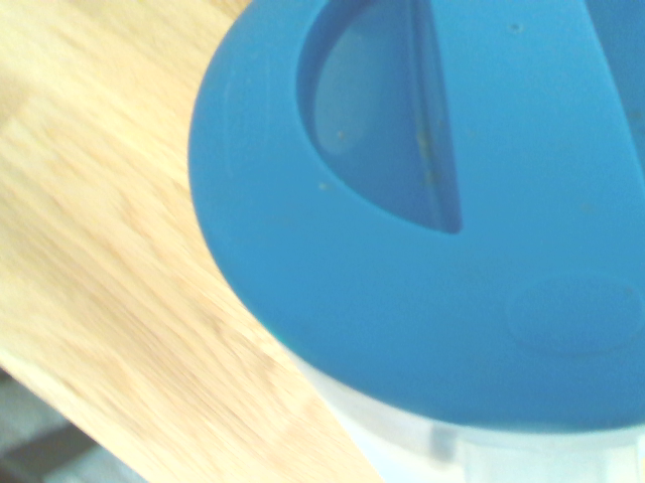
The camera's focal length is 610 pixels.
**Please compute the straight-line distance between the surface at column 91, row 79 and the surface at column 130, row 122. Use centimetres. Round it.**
About 4 cm.

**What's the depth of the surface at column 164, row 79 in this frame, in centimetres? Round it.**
About 38 cm.

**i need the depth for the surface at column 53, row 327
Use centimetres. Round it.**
About 36 cm.

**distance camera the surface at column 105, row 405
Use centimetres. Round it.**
About 35 cm.

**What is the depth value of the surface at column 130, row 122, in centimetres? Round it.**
About 38 cm.

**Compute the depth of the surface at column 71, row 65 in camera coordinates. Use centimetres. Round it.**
About 39 cm.

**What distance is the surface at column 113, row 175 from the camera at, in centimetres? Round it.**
About 37 cm.

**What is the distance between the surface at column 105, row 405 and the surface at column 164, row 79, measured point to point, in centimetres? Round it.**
About 20 cm.

